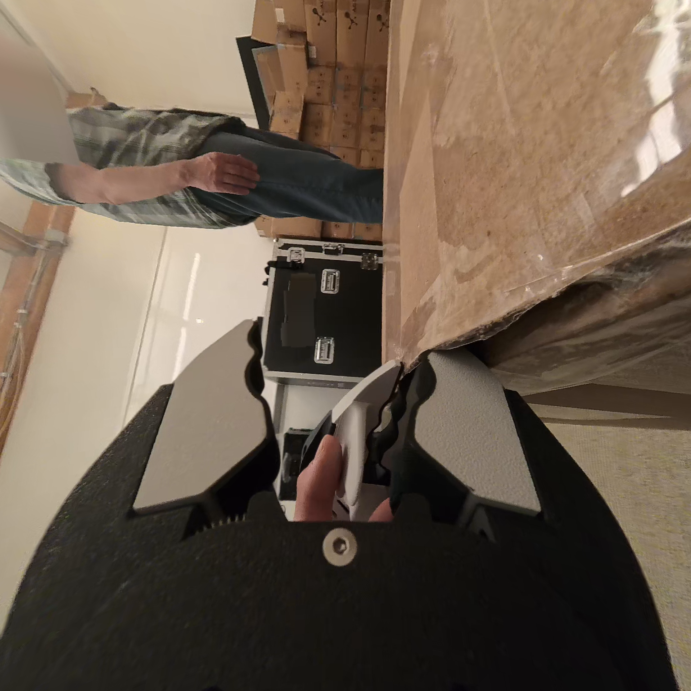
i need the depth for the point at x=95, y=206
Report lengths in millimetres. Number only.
806
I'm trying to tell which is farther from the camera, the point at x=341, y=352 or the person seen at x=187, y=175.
point at x=341, y=352
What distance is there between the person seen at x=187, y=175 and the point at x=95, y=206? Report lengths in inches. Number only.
14.5
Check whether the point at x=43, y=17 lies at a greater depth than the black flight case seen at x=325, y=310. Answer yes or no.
Yes
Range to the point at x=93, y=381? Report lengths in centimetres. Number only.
242.4
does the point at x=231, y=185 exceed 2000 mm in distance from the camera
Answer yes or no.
No
